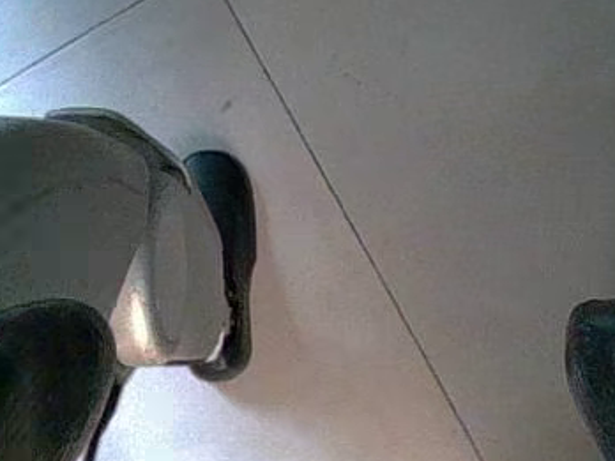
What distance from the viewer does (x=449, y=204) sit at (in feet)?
1.966

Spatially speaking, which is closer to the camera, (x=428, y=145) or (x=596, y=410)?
(x=596, y=410)

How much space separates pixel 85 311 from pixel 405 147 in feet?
1.692

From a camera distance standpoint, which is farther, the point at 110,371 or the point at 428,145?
the point at 428,145

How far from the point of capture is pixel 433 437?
622 millimetres

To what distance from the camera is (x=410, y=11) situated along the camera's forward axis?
585mm

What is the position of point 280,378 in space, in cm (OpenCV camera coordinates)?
(-2.4, 13.0, 62.3)

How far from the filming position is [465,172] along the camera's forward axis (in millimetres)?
596

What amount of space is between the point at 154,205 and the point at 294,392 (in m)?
0.375

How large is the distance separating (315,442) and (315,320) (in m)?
0.111

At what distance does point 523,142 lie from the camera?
59.2cm

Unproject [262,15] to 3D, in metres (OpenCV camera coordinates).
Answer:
(-0.036, -0.174, 0.590)

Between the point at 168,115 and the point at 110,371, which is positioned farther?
the point at 168,115

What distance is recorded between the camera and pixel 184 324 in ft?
1.151

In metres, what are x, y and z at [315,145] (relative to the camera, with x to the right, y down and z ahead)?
(0.007, -0.070, 0.600)

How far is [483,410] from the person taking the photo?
24.31 inches

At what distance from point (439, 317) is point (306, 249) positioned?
0.127 metres

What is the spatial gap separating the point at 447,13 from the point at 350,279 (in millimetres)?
231

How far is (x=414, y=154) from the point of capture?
1.957ft

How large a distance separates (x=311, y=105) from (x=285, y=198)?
80 mm

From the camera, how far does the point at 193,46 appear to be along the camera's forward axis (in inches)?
23.41
